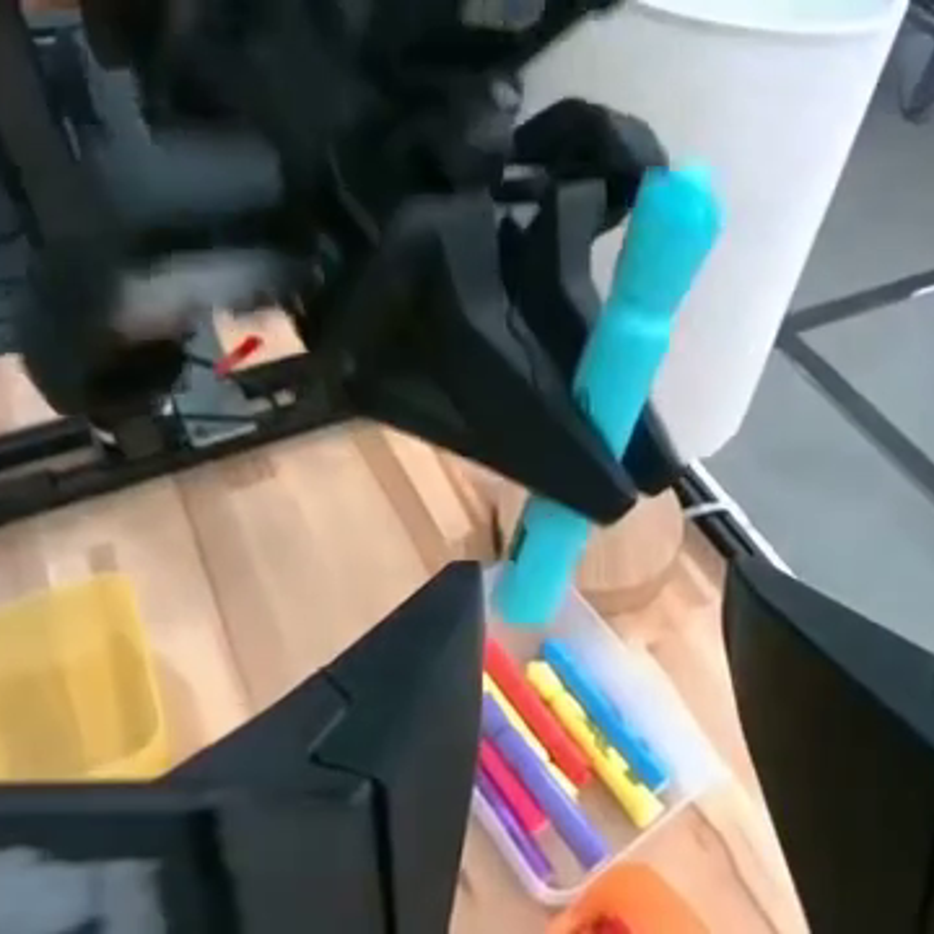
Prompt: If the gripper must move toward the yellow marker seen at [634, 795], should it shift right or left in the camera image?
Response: Right.

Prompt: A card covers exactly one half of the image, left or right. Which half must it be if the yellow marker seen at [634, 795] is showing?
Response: Left.

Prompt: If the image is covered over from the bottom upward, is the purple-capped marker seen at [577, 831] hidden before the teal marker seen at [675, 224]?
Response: Yes.

